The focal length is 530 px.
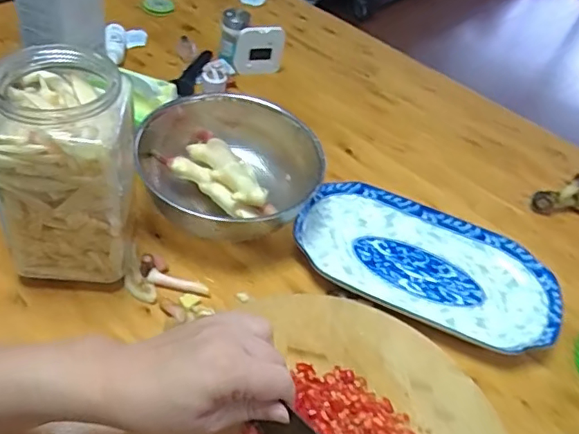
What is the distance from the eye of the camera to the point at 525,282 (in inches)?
24.91

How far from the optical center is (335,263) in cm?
61.0

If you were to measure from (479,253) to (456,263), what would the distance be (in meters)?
0.028

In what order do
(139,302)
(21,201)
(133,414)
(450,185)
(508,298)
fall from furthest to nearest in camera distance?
(450,185) > (508,298) > (139,302) > (21,201) > (133,414)

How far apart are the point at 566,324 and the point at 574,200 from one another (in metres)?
0.201

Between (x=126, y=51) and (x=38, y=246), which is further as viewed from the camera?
(x=126, y=51)

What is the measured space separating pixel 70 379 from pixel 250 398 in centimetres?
12.4

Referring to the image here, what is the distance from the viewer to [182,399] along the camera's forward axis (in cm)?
35.6

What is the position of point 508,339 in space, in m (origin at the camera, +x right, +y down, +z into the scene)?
(0.223, 0.125, 0.585)

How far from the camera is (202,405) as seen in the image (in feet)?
1.178

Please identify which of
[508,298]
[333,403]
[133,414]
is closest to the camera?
[133,414]

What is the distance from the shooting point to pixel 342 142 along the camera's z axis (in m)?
0.768

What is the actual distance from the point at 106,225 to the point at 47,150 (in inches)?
4.00

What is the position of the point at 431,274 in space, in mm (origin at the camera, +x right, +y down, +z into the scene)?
(159, 64, 631)

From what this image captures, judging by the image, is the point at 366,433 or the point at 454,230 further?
the point at 454,230

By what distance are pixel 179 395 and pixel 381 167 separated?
483mm

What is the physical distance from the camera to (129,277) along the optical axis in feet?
1.788

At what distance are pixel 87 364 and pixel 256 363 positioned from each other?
11.7cm

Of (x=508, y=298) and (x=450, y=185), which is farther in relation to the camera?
(x=450, y=185)

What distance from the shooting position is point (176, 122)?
0.707 m

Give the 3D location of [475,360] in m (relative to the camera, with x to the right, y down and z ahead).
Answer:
(0.186, 0.144, 0.571)

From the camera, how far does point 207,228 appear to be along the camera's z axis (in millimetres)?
554

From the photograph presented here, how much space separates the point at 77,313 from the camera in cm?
52.4
